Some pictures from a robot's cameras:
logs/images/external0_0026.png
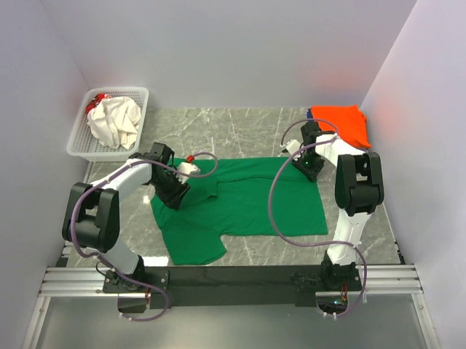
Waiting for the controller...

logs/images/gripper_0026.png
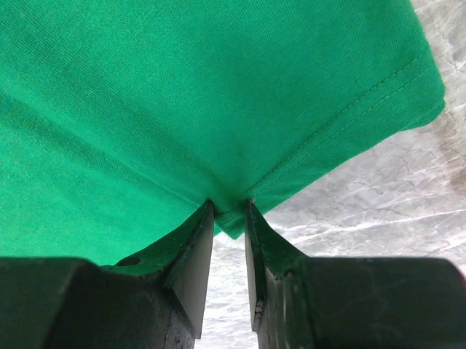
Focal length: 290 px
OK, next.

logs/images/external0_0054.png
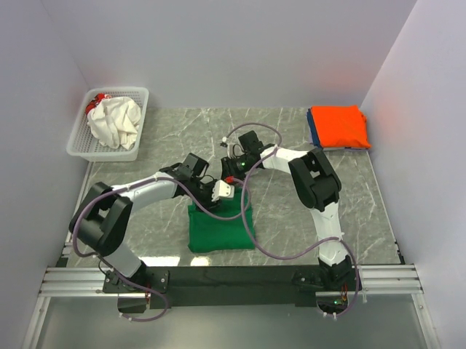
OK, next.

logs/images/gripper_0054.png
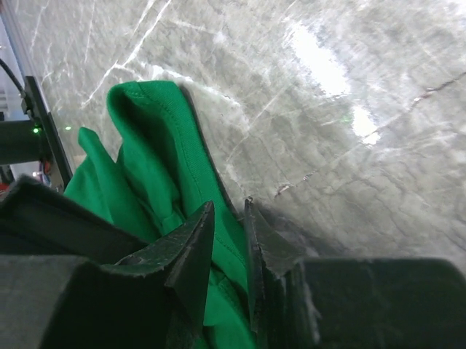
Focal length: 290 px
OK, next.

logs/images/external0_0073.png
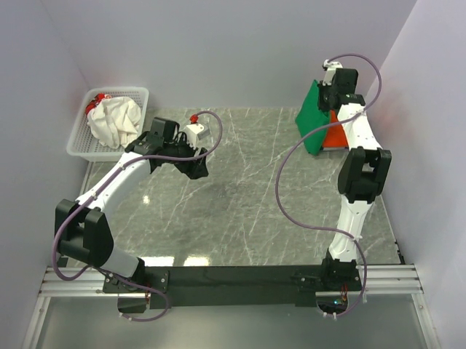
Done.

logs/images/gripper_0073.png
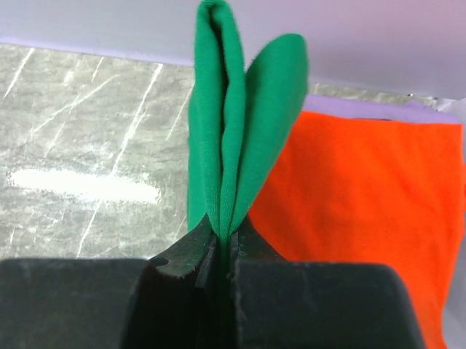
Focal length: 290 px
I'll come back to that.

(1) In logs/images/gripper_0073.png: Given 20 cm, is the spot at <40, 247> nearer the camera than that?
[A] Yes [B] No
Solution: B
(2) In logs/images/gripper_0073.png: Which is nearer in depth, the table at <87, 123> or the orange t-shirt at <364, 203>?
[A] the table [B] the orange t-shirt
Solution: B
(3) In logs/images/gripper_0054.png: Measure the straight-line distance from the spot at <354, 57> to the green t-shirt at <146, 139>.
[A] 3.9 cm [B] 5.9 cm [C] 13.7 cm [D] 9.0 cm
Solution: C
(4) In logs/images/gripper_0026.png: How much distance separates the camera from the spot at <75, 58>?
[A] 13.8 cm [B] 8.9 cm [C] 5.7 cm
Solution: B
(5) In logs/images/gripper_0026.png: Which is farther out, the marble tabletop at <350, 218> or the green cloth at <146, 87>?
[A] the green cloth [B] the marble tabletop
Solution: B
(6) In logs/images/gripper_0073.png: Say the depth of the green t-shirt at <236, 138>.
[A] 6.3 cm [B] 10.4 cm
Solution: B
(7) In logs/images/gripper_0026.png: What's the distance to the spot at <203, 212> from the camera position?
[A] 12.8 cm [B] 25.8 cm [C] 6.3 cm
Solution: A
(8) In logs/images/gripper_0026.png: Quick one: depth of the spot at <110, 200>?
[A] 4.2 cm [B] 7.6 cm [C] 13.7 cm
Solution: C
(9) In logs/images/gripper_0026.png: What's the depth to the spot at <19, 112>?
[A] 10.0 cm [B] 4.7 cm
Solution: A
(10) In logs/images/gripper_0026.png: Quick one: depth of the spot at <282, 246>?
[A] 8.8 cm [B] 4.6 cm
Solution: A
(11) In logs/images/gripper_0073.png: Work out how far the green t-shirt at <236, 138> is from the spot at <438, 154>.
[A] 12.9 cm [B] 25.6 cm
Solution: B
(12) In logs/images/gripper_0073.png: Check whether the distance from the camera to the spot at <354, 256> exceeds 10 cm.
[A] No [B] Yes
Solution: B
